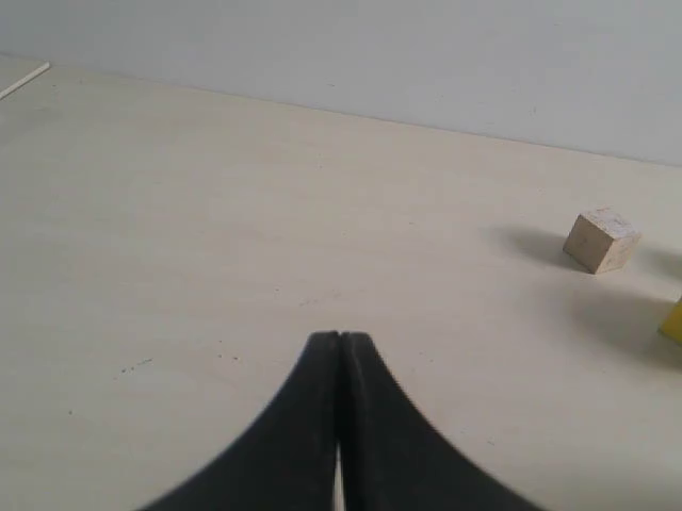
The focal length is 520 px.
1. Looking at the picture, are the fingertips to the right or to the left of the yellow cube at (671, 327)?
Left
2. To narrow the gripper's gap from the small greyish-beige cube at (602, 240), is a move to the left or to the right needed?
Right
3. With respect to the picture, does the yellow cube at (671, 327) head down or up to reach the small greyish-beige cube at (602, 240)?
Up
